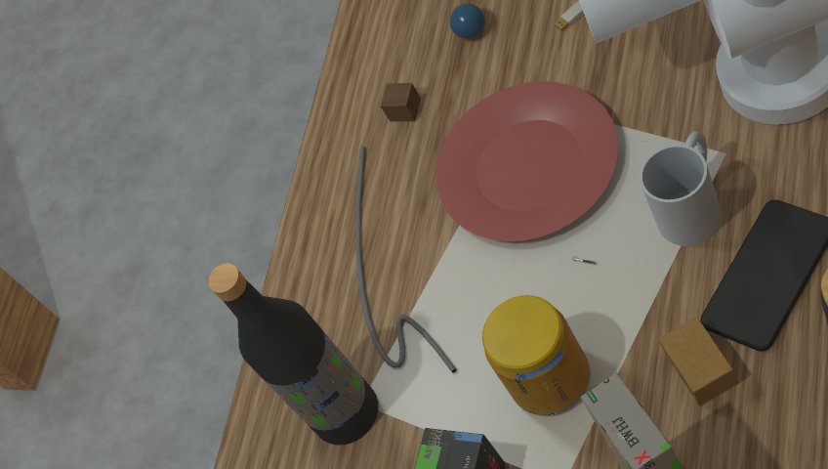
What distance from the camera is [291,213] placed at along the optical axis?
5.835ft

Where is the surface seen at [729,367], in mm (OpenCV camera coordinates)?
(303, 128, 1459)

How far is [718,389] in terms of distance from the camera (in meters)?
1.474

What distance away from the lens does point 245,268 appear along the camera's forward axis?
290.5cm

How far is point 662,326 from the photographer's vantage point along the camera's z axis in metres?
1.542

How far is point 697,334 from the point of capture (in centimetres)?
148.8

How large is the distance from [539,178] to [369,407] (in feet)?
1.051

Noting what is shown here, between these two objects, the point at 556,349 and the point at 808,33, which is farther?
the point at 808,33

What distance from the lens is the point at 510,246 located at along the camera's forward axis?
1653 millimetres

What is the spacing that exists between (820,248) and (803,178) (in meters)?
0.092

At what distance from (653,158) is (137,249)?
5.502 feet

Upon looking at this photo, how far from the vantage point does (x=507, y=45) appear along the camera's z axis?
1797mm

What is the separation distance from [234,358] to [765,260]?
4.795 ft

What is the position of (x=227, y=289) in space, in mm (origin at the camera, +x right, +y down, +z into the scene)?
(-167, 50, 1367)

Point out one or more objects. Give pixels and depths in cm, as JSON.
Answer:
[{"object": "jar", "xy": [535, 355], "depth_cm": 144.6}]

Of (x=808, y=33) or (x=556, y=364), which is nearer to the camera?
(x=556, y=364)

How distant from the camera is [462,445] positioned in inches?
57.70

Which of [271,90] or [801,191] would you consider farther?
[271,90]
